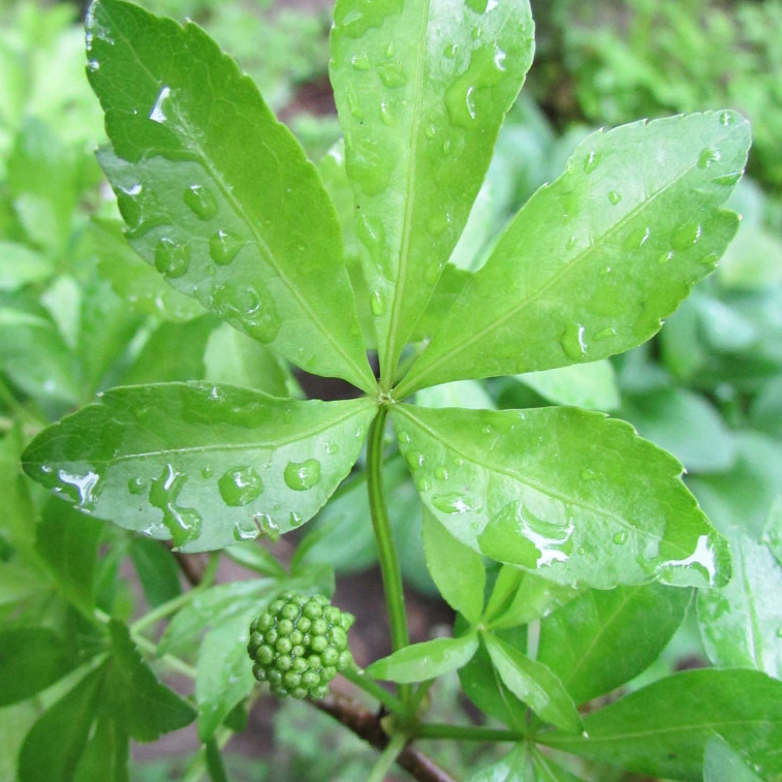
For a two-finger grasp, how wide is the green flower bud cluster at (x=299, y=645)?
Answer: 0.010 meters.
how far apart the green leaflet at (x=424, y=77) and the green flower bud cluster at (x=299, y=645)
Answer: 0.053 meters.
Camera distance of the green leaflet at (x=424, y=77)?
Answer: 0.096 meters.
